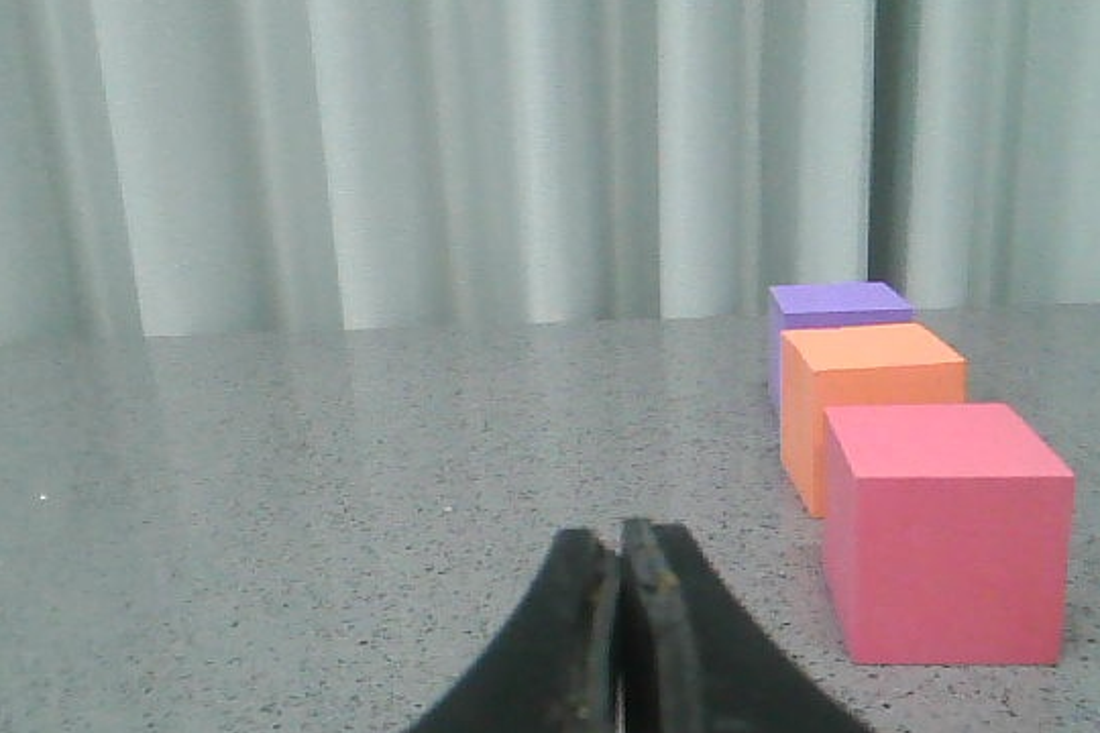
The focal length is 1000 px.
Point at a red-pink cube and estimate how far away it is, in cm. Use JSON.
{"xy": [948, 524], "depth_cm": 28.3}
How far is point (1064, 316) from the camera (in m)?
0.680
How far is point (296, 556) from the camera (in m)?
0.381
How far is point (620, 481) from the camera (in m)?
0.436
